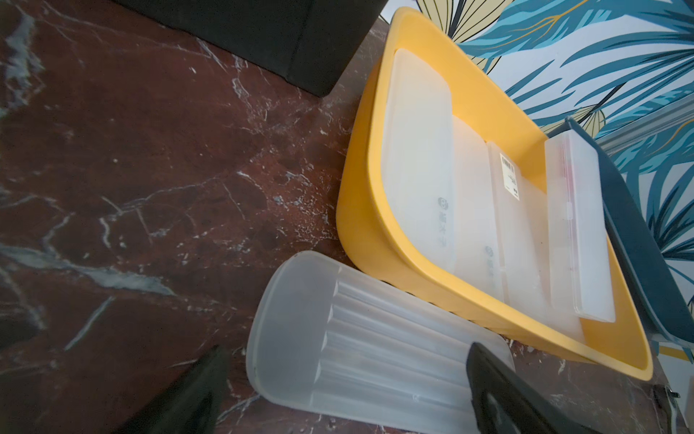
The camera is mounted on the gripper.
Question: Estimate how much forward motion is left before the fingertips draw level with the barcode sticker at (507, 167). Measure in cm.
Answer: Roughly 24.3 cm.

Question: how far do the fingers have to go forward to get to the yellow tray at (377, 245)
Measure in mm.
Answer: Roughly 50 mm.

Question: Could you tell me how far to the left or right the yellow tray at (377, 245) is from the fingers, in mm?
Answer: Right: 17 mm.

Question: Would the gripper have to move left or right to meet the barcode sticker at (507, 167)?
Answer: Right.

